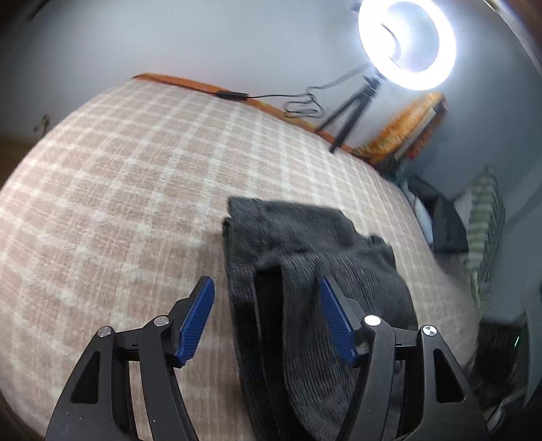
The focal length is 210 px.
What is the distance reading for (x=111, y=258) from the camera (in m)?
0.125

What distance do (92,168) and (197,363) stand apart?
207 mm

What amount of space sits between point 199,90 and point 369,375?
478 millimetres

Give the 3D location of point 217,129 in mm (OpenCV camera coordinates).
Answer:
(-73, -141, 281)

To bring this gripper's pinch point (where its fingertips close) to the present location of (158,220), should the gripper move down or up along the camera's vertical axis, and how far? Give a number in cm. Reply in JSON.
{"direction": "up", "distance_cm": 3.8}

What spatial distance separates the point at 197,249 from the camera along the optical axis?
6.49 inches

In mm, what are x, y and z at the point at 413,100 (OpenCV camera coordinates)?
(392, -333, 378)

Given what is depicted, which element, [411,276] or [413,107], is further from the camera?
[413,107]

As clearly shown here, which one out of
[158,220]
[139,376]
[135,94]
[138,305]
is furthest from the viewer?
[135,94]

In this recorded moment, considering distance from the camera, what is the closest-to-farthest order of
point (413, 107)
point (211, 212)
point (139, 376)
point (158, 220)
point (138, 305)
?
1. point (139, 376)
2. point (138, 305)
3. point (158, 220)
4. point (211, 212)
5. point (413, 107)

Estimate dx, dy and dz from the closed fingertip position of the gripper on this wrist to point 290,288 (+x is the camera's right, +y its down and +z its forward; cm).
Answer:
(1.3, 0.0, -2.2)

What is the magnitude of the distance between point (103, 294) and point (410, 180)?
0.702m

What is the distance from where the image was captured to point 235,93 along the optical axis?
37.5 cm

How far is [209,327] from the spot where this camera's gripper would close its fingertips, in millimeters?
56

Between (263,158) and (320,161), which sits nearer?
(263,158)

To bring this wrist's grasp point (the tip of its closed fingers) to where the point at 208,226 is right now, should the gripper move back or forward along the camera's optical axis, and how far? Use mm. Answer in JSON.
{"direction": "forward", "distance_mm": 52}

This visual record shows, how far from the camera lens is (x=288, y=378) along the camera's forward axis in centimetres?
9.4

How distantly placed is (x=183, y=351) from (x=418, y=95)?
65.5 centimetres

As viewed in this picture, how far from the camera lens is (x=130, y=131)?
20.6cm

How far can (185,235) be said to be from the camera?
6.58 inches

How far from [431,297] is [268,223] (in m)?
0.375

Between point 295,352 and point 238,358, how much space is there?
4.4 cm

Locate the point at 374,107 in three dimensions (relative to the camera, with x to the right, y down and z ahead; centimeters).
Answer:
(28.0, -30.5, 42.8)

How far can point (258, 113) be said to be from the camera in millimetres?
380

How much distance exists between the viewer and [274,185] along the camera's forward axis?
0.849 ft

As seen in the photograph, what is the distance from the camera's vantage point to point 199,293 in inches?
3.45

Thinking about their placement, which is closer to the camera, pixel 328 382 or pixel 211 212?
pixel 328 382
